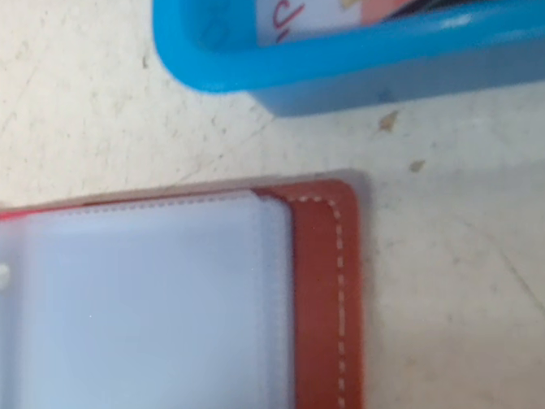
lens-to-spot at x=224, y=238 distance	11 centimeters
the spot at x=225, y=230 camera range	11 centimeters
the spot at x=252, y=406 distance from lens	10 centimeters
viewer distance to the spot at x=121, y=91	12 centimeters
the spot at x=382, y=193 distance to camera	11 centimeters
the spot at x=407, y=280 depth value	11 centimeters
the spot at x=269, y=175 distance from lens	12 centimeters
